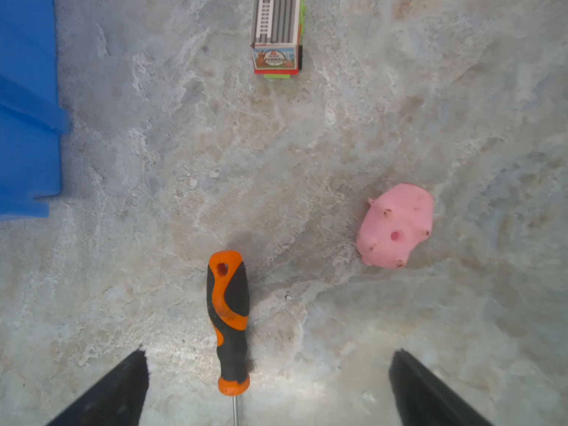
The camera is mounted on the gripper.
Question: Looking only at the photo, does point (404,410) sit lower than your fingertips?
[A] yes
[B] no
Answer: A

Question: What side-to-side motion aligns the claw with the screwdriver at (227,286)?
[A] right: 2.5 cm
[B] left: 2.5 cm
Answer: B

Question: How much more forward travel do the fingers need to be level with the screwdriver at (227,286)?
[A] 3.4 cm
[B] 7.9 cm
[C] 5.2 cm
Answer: C

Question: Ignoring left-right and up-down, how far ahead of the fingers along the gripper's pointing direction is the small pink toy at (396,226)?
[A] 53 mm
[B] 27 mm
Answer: A

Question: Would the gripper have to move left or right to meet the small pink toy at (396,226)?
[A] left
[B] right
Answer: B

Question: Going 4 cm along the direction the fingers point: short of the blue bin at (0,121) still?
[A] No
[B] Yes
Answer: B

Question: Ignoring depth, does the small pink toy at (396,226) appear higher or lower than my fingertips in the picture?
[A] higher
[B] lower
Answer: A

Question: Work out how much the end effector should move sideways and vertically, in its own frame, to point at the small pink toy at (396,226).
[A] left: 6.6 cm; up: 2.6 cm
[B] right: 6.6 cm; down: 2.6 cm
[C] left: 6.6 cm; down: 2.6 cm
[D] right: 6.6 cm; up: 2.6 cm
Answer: D

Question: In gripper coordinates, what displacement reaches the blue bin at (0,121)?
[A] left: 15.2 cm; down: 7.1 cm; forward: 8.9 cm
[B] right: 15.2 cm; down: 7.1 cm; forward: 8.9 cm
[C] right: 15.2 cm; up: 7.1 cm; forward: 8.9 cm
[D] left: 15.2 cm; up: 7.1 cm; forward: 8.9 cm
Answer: D

